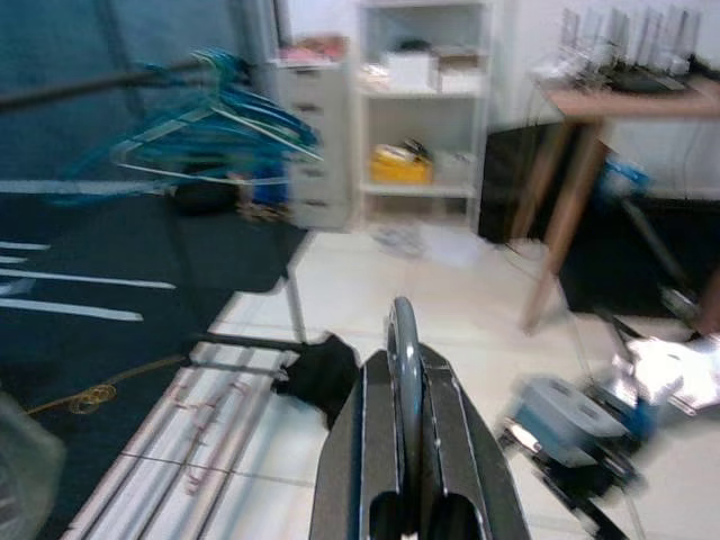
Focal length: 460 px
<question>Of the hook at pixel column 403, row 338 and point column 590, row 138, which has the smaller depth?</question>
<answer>the hook at pixel column 403, row 338</answer>
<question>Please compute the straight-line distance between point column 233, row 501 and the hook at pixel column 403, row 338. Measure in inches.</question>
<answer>I get 42.8 inches.</answer>
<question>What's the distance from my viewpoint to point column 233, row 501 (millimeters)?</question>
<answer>About 1010 millimeters.</answer>
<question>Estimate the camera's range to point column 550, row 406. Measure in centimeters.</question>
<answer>I'd say 30.7 centimeters.</answer>
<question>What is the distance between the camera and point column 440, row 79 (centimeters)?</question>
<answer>About 178.0 centimeters from the camera.</answer>
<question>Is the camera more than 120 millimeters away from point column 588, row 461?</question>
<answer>Yes</answer>
